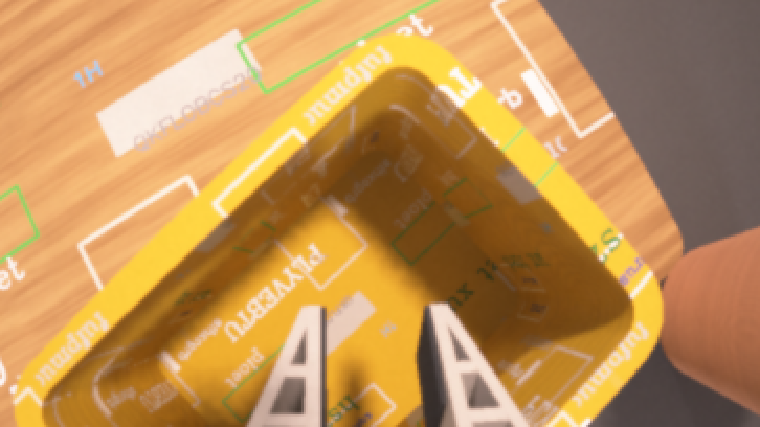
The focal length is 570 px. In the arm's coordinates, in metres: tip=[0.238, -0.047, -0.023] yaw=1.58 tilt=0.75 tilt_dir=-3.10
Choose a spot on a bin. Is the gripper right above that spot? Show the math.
Bin: at (373, 271)
Where the gripper would land if it went straight down: (360, 309)
Offset right in the picture: about 0.004 m
Offset up in the picture: about 0.013 m
Picture right, in the arm's axes = (cos(yaw), sin(yaw)) = (cos(1.58), sin(1.58)) = (-0.009, 1.000)
Picture up, in the arm's axes = (-sin(yaw), cos(yaw)) = (-1.000, -0.009)
Move = offset right * picture right + offset up * picture up = 0.004 * (-0.009, 1.000) + 0.013 * (-1.000, -0.009) = (-0.013, 0.004) m
New position = tip + move = (0.238, -0.047) + (-0.013, 0.004) = (0.225, -0.043) m
Distance to move = sqrt((-0.013)^2 + 0.004^2) = 0.014 m
Lined up (within 0.02 m)? 0.014 < 0.02, so yes
